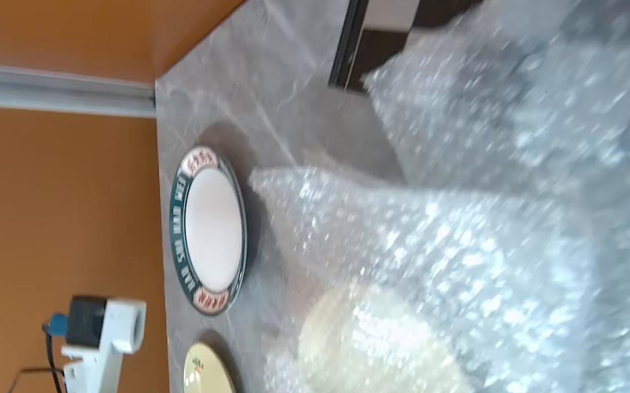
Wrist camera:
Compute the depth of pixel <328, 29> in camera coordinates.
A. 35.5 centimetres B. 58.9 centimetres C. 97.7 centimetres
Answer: A
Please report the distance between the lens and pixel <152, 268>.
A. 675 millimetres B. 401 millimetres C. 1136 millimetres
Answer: A
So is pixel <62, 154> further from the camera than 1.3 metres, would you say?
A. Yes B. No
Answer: B
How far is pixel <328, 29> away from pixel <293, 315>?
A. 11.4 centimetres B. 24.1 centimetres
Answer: B
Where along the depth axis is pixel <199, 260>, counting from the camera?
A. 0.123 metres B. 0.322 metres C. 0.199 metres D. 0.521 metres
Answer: D
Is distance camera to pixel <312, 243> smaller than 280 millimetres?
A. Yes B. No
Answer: B
